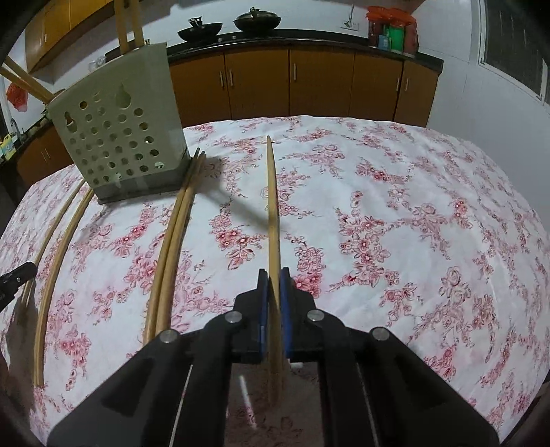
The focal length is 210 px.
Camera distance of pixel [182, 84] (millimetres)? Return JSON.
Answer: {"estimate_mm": 1000}
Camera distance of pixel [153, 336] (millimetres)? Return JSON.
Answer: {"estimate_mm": 103}
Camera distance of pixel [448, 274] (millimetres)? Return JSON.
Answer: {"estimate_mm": 121}
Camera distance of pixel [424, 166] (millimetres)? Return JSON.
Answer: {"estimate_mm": 221}
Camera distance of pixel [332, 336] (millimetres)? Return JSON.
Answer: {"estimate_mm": 64}
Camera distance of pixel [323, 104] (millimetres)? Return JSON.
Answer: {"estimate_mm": 1205}
